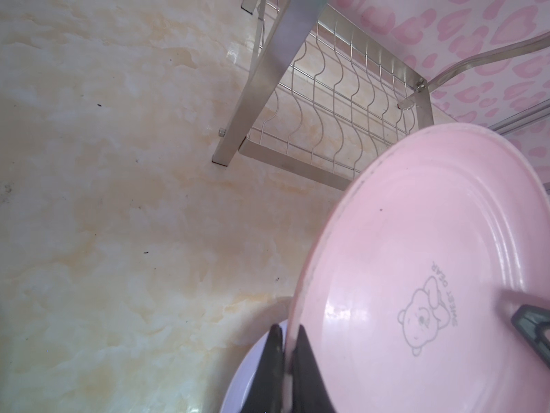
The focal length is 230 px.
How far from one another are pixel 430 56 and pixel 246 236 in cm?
60.0

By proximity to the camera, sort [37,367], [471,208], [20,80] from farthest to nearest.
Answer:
[20,80] → [37,367] → [471,208]

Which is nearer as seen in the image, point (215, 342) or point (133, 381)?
point (133, 381)

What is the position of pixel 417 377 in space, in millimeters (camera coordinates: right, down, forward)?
(86, 95, 133)

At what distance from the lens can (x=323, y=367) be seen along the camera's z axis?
0.353ft

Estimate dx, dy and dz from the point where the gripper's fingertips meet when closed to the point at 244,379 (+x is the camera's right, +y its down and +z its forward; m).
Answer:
(-0.033, 0.113, 0.141)

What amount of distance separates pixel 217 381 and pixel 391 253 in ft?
0.72

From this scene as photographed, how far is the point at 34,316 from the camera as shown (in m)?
0.20

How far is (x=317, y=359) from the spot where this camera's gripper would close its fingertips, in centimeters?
2.5

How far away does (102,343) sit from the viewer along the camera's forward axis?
0.21 m

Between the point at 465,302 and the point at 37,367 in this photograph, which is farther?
the point at 37,367

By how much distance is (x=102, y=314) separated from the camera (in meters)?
0.21

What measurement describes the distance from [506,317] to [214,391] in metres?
0.26

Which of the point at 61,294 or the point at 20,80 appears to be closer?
the point at 61,294

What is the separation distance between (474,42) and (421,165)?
61.4 cm

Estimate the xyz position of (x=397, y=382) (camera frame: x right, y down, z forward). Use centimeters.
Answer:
(6.9, 9.3, 12.7)

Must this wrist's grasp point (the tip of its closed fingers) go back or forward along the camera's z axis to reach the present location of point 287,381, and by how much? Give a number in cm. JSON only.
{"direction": "back", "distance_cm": 2.0}

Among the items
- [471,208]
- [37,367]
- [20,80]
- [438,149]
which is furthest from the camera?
[20,80]

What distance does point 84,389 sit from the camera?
197mm

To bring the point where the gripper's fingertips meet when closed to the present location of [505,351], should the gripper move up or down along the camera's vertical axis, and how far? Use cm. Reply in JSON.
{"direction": "down", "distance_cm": 4.3}

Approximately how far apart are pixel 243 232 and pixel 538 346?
10.20 inches

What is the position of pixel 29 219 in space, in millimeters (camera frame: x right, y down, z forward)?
(-211, 10, 209)

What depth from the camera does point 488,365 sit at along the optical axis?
0.15 m

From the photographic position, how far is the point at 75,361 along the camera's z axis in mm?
199

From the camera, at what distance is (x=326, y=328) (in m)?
0.11

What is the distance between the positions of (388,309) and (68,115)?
1.061ft

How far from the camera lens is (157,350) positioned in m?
0.22
